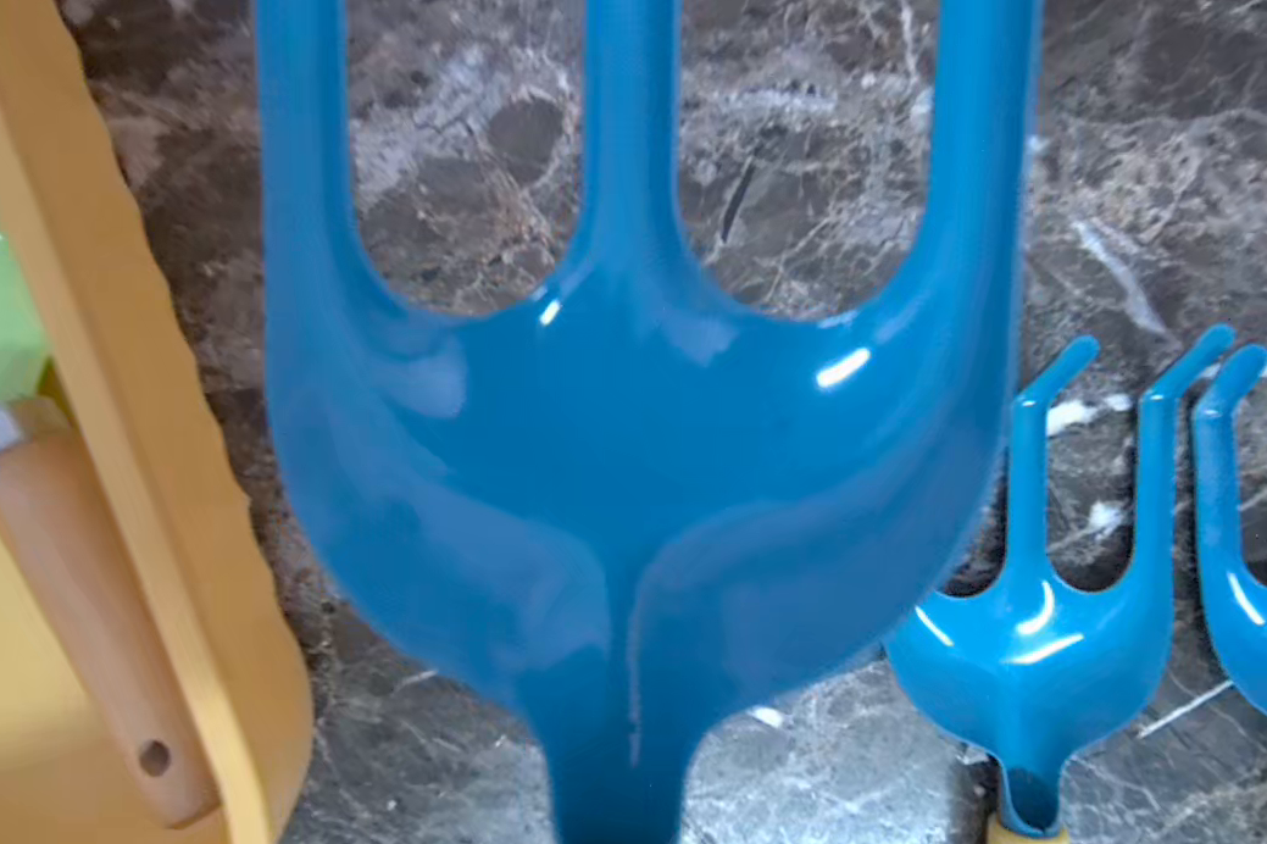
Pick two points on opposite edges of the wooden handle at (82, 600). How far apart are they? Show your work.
Physical size ≈ 8.6 cm
Endpoints: (6, 405), (171, 825)
Size in pixels = √((171 - 6)² + (825 - 405)²) = 451 px
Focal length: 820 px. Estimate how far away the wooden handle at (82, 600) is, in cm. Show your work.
Distance = focal length × physical size / size in pixels = 820 × 8.6 / 451 = 15.6 cm
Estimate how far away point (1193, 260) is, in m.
0.192
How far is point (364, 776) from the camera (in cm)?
19.7
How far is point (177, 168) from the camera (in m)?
0.177
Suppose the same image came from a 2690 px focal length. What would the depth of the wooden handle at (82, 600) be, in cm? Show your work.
Distance = focal length × physical size / size in pixels = 2690 × 8.6 / 451 = 51.3 cm
